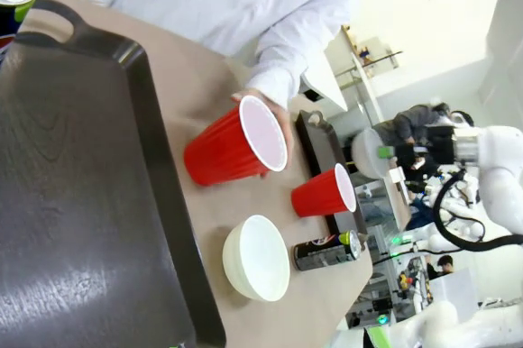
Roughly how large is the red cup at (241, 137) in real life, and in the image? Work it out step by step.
Physical size ≈ 12.4 cm
Edge pixels: (185, 149), (280, 129)
Size in pixels = sqrt((280 - 185)^2 + (149 - 129)^2) = 97 px
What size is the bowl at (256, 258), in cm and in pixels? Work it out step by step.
Physical size ≈ 10.4 cm
Edge pixels: (248, 218), (263, 301)
Size in pixels = sqrt((263 - 248)^2 + (301 - 218)^2) = 84 px
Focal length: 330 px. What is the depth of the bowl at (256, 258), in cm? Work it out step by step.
Distance = focal length * physical size / size in pixels = 330 * 10.4 / 84 = 40.9 cm
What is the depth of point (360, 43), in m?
3.21
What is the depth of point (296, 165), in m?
0.69
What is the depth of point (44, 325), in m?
0.21
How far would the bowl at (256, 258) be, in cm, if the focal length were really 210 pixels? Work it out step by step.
Distance = focal length * physical size / size in pixels = 210 * 10.4 / 84 = 26.0 cm
